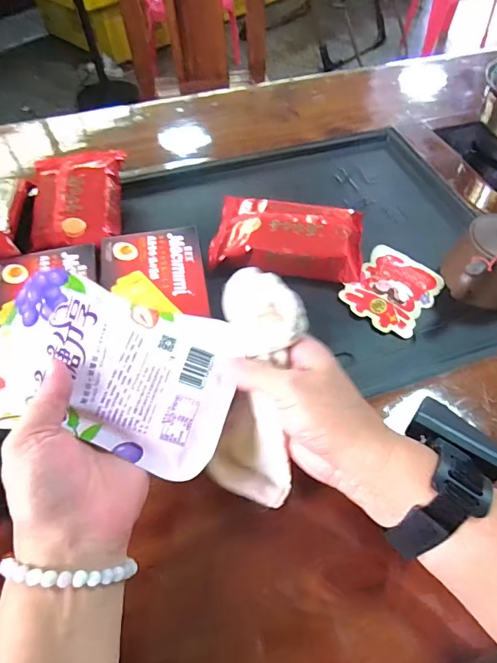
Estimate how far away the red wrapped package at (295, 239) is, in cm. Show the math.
Endpoints: (210, 242), (363, 259)
True span: about 17.7 cm
Apparent span = sqrt((363 - 210)^2 + (259 - 242)^2) = 154 px
Focal length: about 420 px
Distance = focal length * true span / apparent span = 420 * 17.7 / 154 = 48.3 cm
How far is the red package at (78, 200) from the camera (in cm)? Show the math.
Endpoints: (79, 152), (79, 244)
True span: about 11.0 cm
Apparent span = 244 - 152 = 92 px
Distance = focal length * true span / apparent span = 420 * 11.0 / 92 = 50.2 cm
